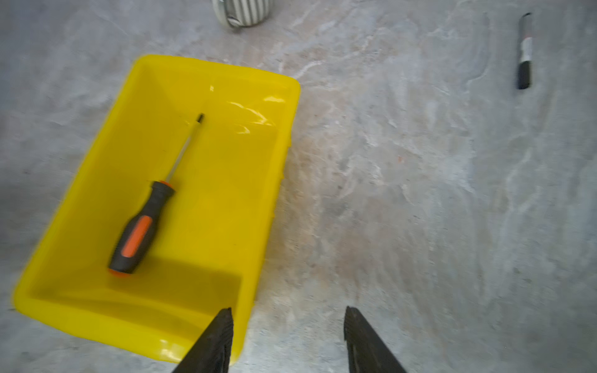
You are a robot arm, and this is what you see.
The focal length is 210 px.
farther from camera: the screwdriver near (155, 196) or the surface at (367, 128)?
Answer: surface at (367, 128)
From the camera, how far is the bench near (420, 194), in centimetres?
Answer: 25.4
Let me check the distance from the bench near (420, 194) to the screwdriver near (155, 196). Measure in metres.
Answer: 0.310
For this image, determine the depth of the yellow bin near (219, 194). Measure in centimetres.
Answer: 26.0
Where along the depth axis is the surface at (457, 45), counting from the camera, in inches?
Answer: 13.0
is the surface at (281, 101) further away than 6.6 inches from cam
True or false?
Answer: true
